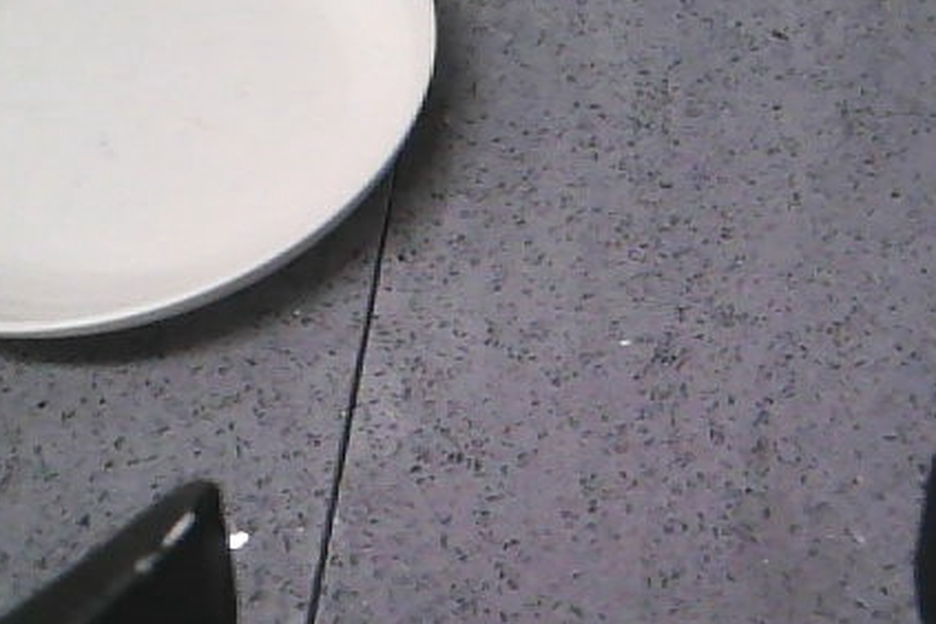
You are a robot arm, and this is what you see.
[request] What direction, left or right, puts the gripper in line with the plate at pixel (147, 65)? Reply in plain English.
[reply] Looks like left.
[request] Along the approach direction, how far is the plate at pixel (147, 65) past the fingertips? Reply in plain English.
[reply] About 25.8 cm, forward only.
